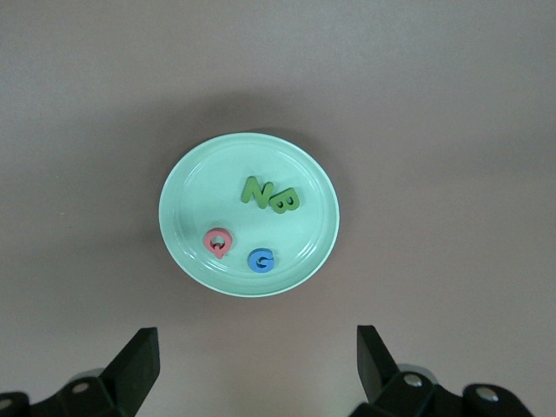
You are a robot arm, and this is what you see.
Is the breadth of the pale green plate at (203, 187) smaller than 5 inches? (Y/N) N
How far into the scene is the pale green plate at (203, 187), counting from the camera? The camera is 37.7 centimeters from the pale green plate at (203, 187).
